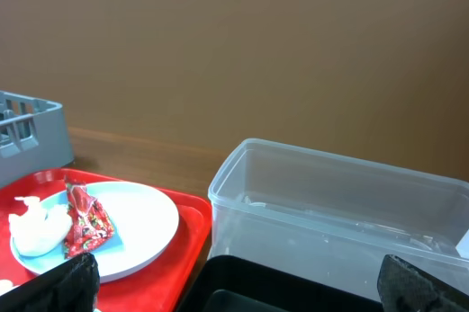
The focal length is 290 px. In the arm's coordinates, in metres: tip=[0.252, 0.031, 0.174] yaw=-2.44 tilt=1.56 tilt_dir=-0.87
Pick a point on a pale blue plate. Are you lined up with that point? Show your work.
Pale blue plate: at (143, 220)
Going straight down, the gripper lands: below the picture
Offset right in the picture ≈ -0.105 m
Offset up in the picture ≈ 0.241 m
Picture right, in the arm's axes = (cos(yaw), sin(yaw)) = (cos(-2.44), sin(-2.44)) = (-0.764, -0.645)
Picture up, in the arm's axes = (-sin(yaw), cos(yaw)) = (0.645, -0.764)
Move = offset right × picture right + offset up × picture up = -0.105 × (-0.764, -0.645) + 0.241 × (0.645, -0.764) = (0.236, -0.116) m
Goal = tip + move = (0.252, 0.031) + (0.236, -0.116) = (0.488, -0.085) m
Length of the move = √(0.236² + (-0.116)²) = 0.263 m
Lined up (within 0.02 m)? 0.263 ≥ 0.02, so no
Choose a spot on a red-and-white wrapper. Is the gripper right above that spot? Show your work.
Red-and-white wrapper: at (86, 220)
Going straight down, the gripper lands: below the picture
Offset right in the picture ≈ -0.166 m
Offset up in the picture ≈ 0.216 m
Picture right, in the arm's axes = (cos(yaw), sin(yaw)) = (cos(-2.44), sin(-2.44)) = (-0.764, -0.645)
Picture up, in the arm's axes = (-sin(yaw), cos(yaw)) = (0.645, -0.764)
Move = offset right × picture right + offset up × picture up = -0.166 × (-0.764, -0.645) + 0.216 × (0.645, -0.764) = (0.266, -0.058) m
Goal = tip + move = (0.252, 0.031) + (0.266, -0.058) = (0.518, -0.027) m
Length of the move = √(0.266² + (-0.058)²) = 0.272 m
Lined up (within 0.02 m)? 0.272 ≥ 0.02, so no
